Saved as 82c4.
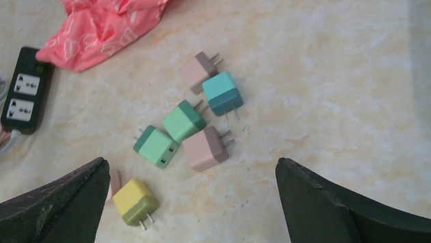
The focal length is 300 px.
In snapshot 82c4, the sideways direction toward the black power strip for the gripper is left.
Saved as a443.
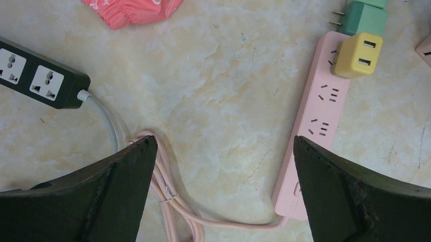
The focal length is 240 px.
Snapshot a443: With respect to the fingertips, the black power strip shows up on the left side of the frame.
